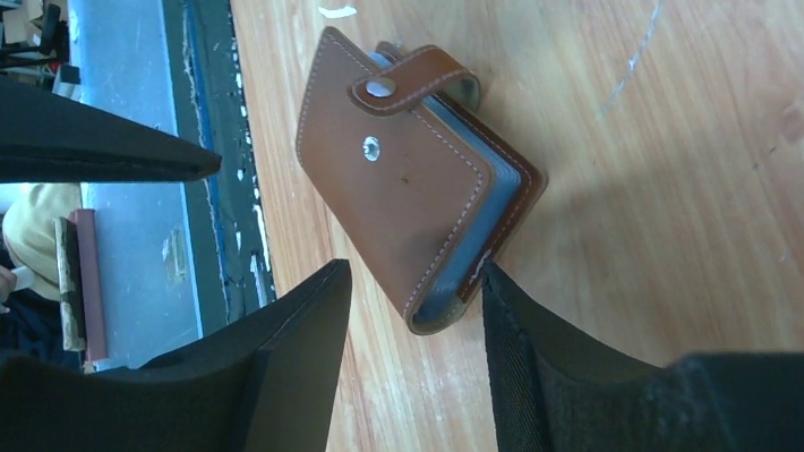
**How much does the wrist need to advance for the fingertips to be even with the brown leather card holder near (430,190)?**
Around 2.4 cm.

